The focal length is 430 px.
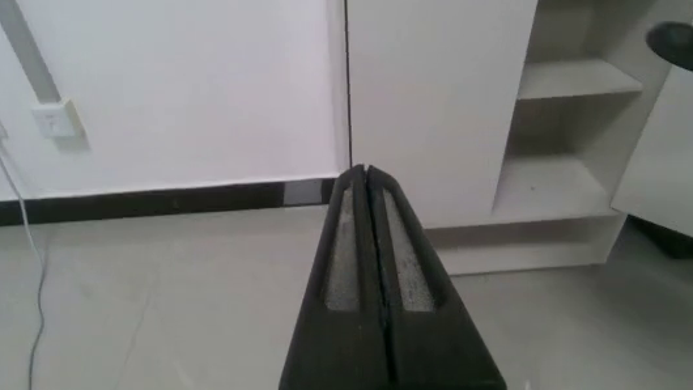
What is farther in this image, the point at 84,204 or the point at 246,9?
the point at 84,204

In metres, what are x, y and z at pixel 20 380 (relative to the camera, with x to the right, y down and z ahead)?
(-0.485, 0.275, 0.605)

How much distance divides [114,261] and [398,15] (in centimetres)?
65.8

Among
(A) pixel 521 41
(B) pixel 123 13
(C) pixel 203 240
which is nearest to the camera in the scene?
(A) pixel 521 41

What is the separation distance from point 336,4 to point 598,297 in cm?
62.0

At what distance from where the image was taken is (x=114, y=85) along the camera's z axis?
717 millimetres

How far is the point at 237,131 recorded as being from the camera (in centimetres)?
78.4

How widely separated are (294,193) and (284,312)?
25.9 centimetres

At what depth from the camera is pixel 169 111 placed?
75.0cm

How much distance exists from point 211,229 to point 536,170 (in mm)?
615

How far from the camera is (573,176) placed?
0.746m

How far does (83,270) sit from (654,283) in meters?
1.006

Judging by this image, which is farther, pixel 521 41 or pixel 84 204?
pixel 84 204

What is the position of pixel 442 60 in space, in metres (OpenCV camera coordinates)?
(0.112, -0.158, 0.507)

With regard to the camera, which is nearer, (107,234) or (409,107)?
(409,107)

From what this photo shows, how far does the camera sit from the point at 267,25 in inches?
27.12

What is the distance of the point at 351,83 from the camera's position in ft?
1.668

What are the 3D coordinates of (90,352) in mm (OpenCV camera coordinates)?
(-396, 244, 637)

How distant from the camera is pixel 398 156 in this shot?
0.577m

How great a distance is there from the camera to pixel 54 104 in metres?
0.710

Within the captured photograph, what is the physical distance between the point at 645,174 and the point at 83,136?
922 mm

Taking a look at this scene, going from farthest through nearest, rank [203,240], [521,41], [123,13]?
[203,240], [123,13], [521,41]

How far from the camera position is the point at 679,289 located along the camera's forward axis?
721mm
